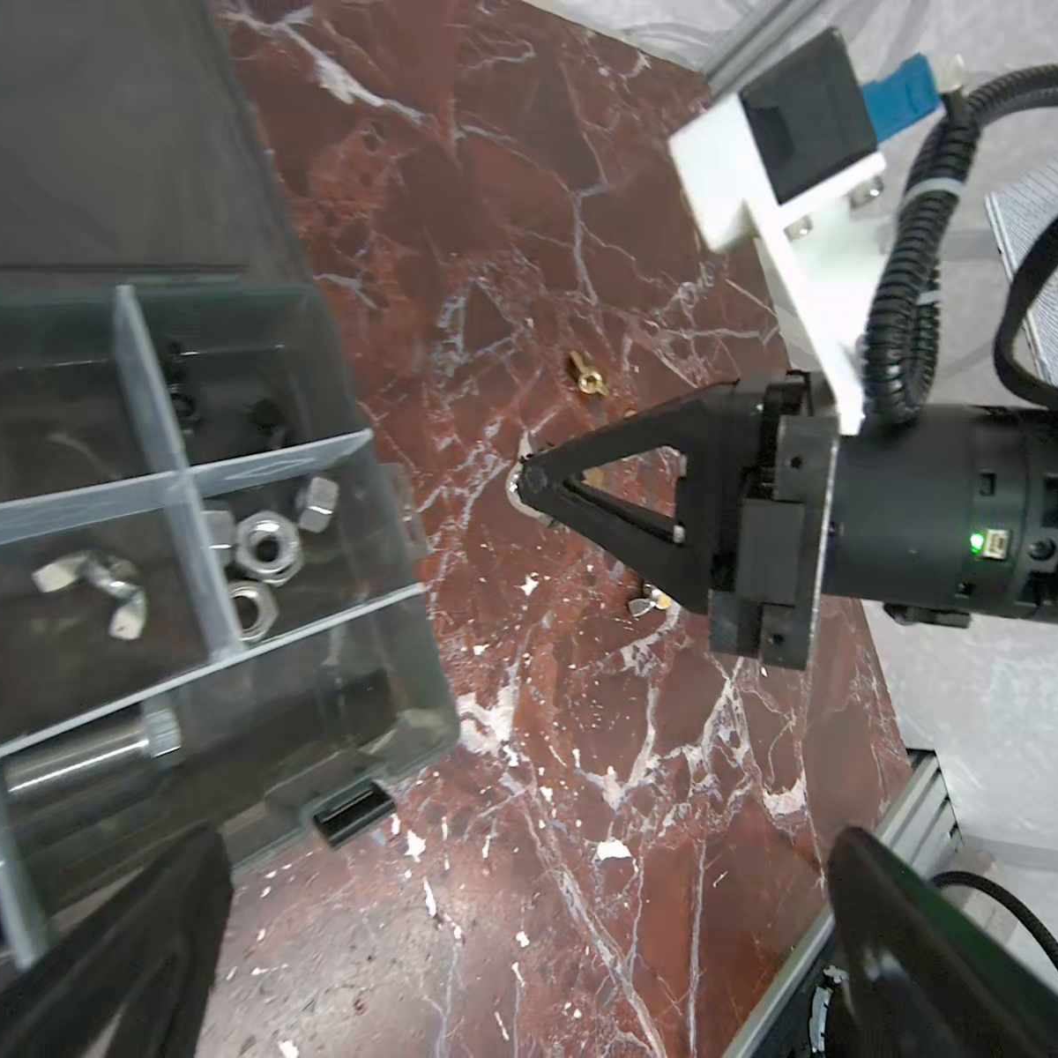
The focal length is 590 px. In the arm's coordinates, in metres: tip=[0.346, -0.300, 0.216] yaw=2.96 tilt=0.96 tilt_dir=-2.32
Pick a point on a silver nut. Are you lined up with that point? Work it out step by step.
Silver nut: at (318, 497)
Going straight down, the gripper lands at: (236, 780)
Error right in the picture ≈ 0.012 m
Error up in the picture ≈ 0.110 m
Picture right, in the arm's axes = (cos(yaw), sin(yaw)) = (cos(2.96), sin(2.96)) = (-0.984, 0.181)
Picture up, in the arm's axes = (-sin(yaw), cos(yaw)) = (-0.181, -0.984)
Move = error right × picture right + error up × picture up = 0.012 × (-0.984, 0.181) + 0.110 × (-0.181, -0.984) = (-0.032, -0.106) m
Target = tip + move = (0.346, -0.300) + (-0.032, -0.106) = (0.314, -0.406) m
Length of the move = √((-0.032)² + (-0.106)²) = 0.111 m
Lined up (within 0.02 m)? 0.111 ≥ 0.02, so no
